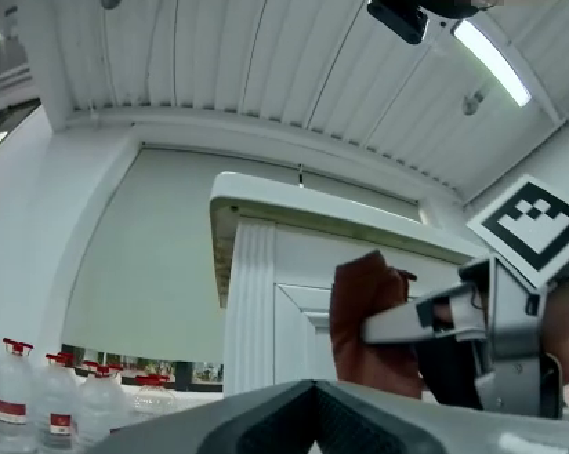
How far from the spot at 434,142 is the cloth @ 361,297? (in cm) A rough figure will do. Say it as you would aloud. three hundred centimetres
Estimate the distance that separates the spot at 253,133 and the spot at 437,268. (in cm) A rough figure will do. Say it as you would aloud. two hundred twenty-six centimetres
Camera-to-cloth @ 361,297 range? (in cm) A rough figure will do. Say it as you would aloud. seventeen centimetres
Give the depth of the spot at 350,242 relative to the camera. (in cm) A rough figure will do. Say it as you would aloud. thirty-two centimetres
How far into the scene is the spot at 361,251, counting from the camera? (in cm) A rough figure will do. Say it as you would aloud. thirty-one centimetres
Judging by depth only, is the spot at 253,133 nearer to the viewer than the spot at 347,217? no
